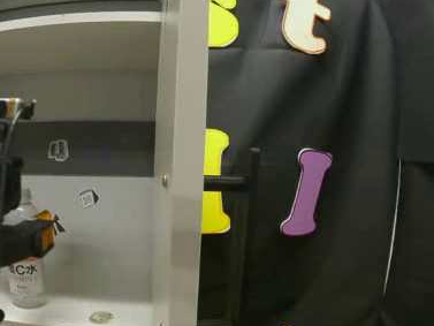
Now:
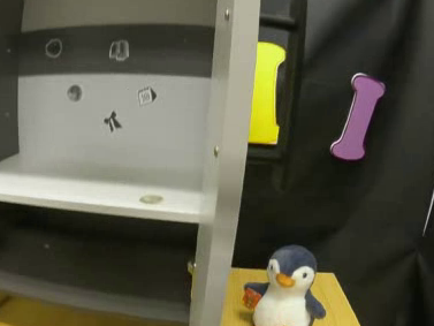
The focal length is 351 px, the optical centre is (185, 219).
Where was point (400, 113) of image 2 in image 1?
[348, 182]
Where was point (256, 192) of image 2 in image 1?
[212, 277]
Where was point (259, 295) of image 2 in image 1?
out of view
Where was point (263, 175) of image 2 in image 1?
[217, 262]
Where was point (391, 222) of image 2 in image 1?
[350, 291]
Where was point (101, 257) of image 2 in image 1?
out of view
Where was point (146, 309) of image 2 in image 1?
out of view
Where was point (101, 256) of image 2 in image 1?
out of view
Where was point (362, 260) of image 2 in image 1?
out of view
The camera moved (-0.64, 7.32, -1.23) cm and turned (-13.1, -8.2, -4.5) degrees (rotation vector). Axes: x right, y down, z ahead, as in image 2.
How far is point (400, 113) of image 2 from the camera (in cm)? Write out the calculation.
Same point in image 1: (348, 182)
Lens distortion: too large to triangulate
Depth ≈ 85.8 cm
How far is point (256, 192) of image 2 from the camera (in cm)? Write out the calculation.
Same point in image 1: (212, 277)
Lens distortion: too large to triangulate
Depth ≈ 99.4 cm
